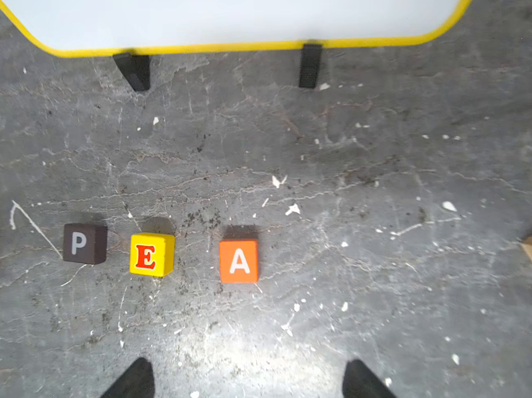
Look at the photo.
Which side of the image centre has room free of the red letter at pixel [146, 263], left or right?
right
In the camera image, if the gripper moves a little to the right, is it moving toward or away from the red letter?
away from
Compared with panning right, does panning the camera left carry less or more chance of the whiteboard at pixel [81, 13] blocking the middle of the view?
more
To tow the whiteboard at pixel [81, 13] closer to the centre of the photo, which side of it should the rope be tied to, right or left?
right
